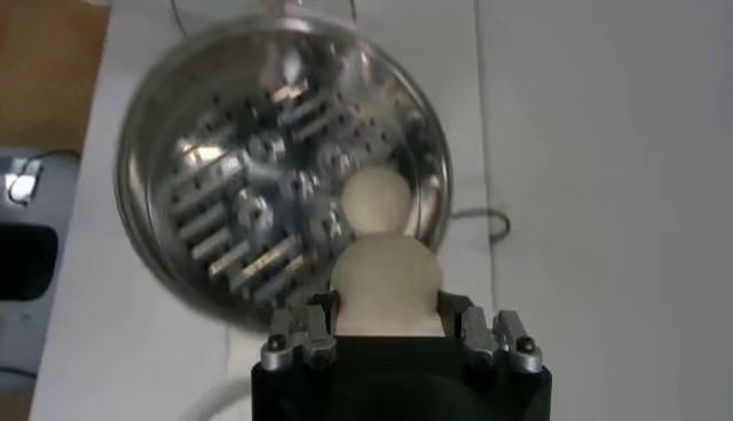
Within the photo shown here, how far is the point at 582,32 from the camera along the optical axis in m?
0.763

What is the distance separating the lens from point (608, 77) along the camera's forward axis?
758 millimetres

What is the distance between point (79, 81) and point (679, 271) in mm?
1587

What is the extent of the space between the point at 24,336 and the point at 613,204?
4.063 ft

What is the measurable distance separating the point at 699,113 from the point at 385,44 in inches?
28.16

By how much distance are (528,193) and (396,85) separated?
14.70 inches

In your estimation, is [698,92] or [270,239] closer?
[270,239]

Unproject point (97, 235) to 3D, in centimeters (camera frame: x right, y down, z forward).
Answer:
(-34.6, 2.9, 47.1)

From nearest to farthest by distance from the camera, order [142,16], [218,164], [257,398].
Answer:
[257,398] < [218,164] < [142,16]

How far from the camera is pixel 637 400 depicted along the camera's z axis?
2.030 ft

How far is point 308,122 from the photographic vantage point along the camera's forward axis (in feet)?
1.356

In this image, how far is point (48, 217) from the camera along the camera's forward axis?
34.17 inches

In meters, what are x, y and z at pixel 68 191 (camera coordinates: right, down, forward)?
(-0.724, -0.049, 0.889)

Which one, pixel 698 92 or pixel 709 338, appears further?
pixel 698 92

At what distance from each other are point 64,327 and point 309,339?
0.454 metres

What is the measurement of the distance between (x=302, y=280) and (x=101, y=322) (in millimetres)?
269

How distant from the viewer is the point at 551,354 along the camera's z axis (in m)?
0.595

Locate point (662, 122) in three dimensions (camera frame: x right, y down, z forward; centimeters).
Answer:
(60.9, -18.6, 77.5)

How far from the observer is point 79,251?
0.463 meters

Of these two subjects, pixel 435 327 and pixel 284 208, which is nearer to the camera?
pixel 435 327

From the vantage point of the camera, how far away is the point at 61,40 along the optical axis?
3.661ft

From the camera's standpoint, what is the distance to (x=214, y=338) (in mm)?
479

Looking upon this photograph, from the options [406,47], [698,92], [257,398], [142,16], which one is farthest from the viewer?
[698,92]
